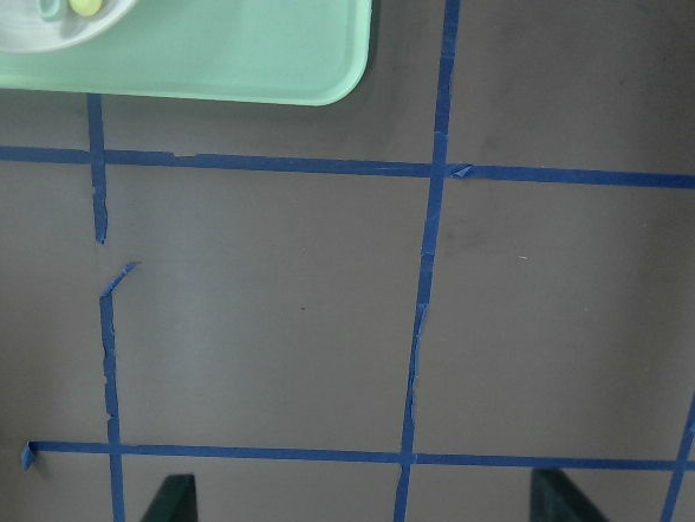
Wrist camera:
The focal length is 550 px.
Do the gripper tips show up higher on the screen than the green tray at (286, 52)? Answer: nope
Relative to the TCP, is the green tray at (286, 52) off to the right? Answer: nope
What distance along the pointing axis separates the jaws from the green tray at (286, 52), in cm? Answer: approximately 23.3 cm
